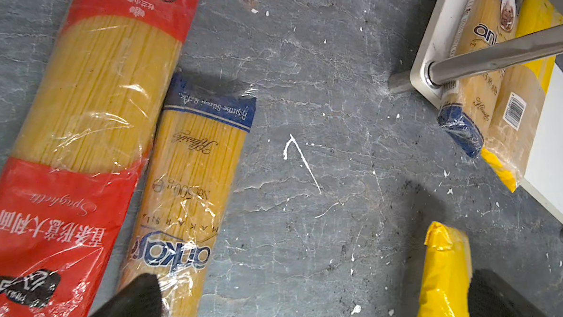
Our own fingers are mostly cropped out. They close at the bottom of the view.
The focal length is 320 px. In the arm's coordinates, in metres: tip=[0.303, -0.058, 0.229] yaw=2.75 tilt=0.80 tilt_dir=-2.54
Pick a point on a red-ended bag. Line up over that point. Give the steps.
Red-ended bag: at (52, 217)
Spot straight below the gripper: (199, 219)
Gap right in the image: about -0.092 m
Gap up in the image: about 0.008 m
Image right, in the arm's axes = (cos(yaw), sin(yaw)) = (cos(2.75), sin(2.75)) = (-0.924, 0.382)
Image up, in the arm's axes = (-sin(yaw), cos(yaw)) = (-0.382, -0.924)
Move = gap right * image right + gap up * image up = -0.092 * (-0.924, 0.382) + 0.008 * (-0.382, -0.924) = (0.082, -0.043) m
Target = tip + move = (0.303, -0.058) + (0.082, -0.043) = (0.385, -0.101) m
Length of the move = sqrt(0.082^2 + (-0.043)^2) = 0.093 m
Lined up before the move (within 0.02 m)? 0.093 >= 0.02, so no
